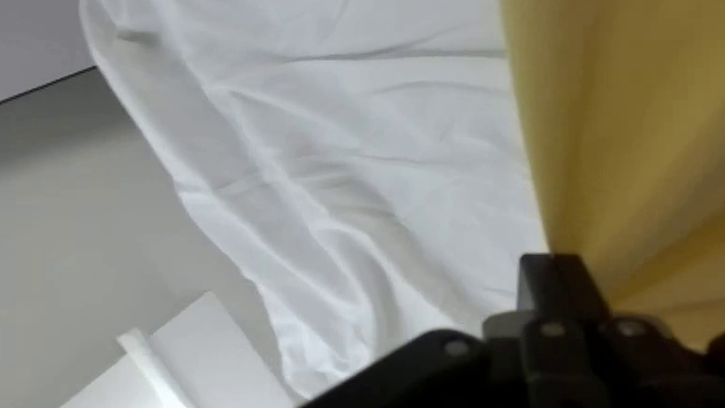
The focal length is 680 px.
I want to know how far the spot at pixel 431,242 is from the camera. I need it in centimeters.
Around 52.6 centimeters.
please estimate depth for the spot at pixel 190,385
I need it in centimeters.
Around 99.3 centimeters.
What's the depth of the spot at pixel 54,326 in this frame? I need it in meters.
Around 0.978 meters.
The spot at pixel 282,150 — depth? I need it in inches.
Around 22.0 inches.
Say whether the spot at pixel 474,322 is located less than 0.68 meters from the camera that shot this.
Yes.
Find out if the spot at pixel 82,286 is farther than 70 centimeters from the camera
Yes.
